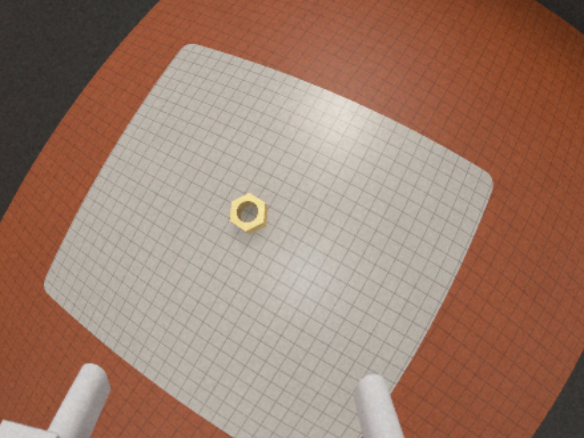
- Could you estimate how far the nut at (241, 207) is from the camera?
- 34.8 cm.
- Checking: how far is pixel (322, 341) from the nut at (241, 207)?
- 14.8 cm.
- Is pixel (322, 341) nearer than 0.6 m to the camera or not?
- Yes.
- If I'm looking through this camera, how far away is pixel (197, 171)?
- 37.1 cm.
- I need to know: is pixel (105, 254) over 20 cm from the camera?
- Yes.
